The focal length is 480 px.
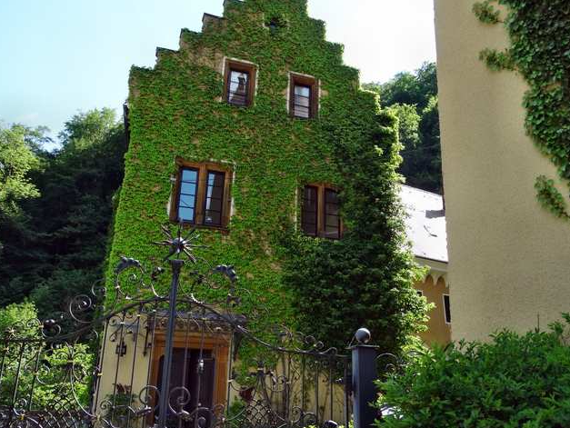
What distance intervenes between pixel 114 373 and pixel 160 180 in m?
4.24

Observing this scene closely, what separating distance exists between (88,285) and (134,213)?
11.2 m

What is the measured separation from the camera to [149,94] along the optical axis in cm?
1144

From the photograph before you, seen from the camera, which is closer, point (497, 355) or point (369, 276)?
point (497, 355)

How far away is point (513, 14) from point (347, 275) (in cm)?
660

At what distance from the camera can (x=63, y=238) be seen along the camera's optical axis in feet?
82.5

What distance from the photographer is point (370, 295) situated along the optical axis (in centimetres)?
1061

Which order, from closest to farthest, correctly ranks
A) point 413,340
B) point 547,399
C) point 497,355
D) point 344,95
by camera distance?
point 547,399
point 497,355
point 413,340
point 344,95

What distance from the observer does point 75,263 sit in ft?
78.3

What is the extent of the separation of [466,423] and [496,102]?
3944 mm

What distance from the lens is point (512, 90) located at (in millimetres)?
5159

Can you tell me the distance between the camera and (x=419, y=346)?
1065cm

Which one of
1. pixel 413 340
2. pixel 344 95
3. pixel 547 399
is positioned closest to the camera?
pixel 547 399

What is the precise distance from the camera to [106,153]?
2888 centimetres

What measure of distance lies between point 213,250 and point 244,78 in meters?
4.90

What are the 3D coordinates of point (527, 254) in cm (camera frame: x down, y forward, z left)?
(39, 456, -229)

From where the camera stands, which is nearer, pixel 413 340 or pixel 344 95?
pixel 413 340

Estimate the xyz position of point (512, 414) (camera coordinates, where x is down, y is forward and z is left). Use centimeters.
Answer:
(104, 246, -117)

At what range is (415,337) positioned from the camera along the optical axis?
10.9 meters

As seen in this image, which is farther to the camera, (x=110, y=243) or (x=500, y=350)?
(x=110, y=243)

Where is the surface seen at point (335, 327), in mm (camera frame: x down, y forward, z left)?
(2447, 10198, -1073)

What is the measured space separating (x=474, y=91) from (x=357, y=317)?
6.08 metres

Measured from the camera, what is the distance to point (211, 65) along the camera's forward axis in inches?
484
